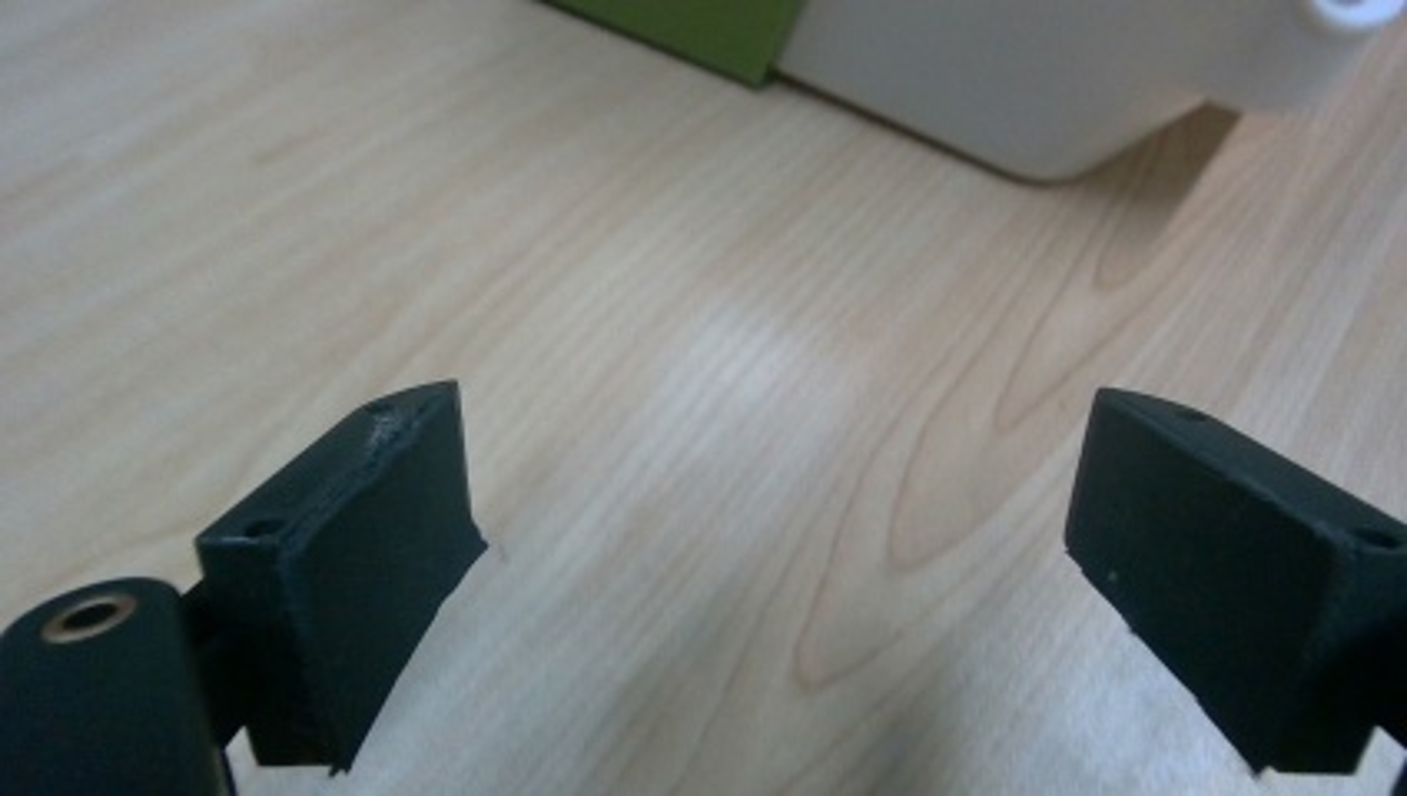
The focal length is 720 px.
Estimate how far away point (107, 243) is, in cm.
20.9
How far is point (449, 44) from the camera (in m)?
0.26
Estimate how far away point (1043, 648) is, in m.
0.12
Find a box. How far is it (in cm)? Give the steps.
Location: (1030, 77)
Edges: (821, 91), (1325, 91)
Apparent size = 1325 − 821 = 504 px
Real size ≈ 11.7 cm
Depth = focal length × real size / apparent size = 720 × 11.7 / 504 = 16.7 cm
